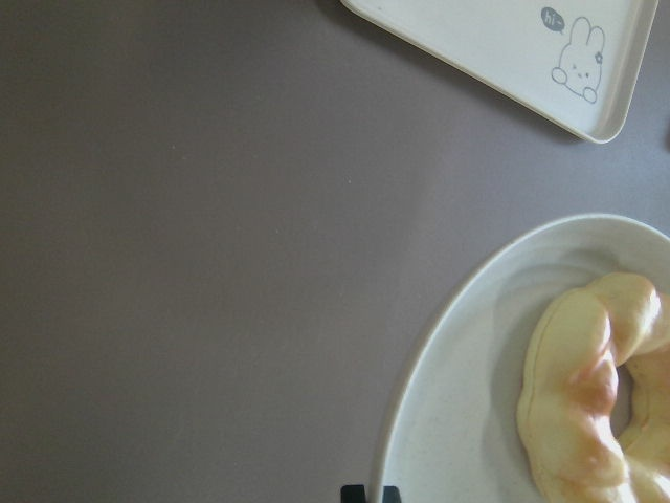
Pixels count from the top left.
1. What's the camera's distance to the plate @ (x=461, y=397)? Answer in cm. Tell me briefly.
From the viewpoint of this photo, the plate @ (x=461, y=397) is 18 centimeters away.
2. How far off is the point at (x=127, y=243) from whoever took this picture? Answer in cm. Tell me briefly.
The distance between the lens and the point at (x=127, y=243) is 27 centimeters.
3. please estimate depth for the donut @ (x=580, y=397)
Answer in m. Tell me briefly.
The distance between the lens and the donut @ (x=580, y=397) is 0.18 meters.
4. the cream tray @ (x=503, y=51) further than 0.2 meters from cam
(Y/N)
Y
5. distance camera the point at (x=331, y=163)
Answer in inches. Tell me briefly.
Along the camera's viewing axis, the point at (x=331, y=163) is 13 inches out.
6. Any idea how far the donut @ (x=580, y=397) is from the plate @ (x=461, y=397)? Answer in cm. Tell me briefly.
The 3D distance between the donut @ (x=580, y=397) and the plate @ (x=461, y=397) comes to 5 centimeters.
